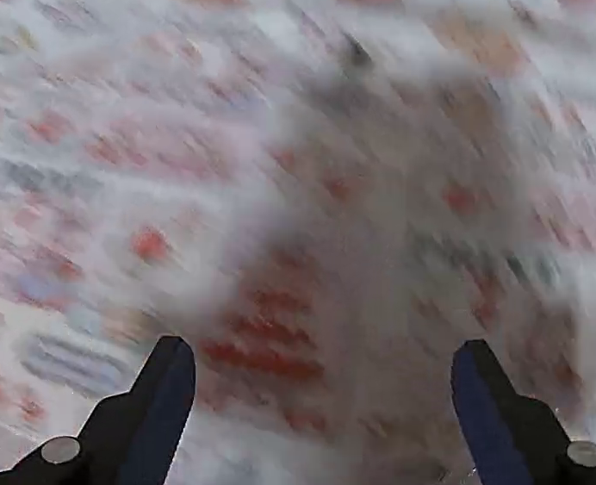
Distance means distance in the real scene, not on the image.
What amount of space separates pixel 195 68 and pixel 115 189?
68mm

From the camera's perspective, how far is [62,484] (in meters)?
0.068

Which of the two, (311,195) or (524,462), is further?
(311,195)

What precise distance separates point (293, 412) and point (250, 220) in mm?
67

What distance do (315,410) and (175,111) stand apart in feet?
0.430

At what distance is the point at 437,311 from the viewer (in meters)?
0.163

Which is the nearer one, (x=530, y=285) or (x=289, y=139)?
(x=530, y=285)

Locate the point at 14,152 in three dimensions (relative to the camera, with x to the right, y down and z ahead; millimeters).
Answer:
(-125, -37, 206)

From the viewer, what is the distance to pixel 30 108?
216 mm

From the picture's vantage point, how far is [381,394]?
152 millimetres

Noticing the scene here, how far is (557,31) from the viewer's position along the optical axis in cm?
18.7

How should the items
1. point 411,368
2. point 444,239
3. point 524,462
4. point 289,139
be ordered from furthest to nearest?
point 289,139, point 444,239, point 411,368, point 524,462

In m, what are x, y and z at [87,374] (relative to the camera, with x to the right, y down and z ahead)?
(-0.069, 0.044, 0.160)

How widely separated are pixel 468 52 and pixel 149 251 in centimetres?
16.0

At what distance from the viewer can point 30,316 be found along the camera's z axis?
171 millimetres

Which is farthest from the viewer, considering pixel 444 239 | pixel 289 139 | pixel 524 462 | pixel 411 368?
pixel 289 139

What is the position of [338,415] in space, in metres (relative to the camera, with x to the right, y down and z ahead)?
(0.011, 0.051, 0.150)

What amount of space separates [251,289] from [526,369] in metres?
0.092

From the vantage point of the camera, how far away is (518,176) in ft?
0.619

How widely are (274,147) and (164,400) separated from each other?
122 millimetres

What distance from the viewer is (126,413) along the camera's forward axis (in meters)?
0.086

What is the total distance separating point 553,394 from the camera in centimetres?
14.9
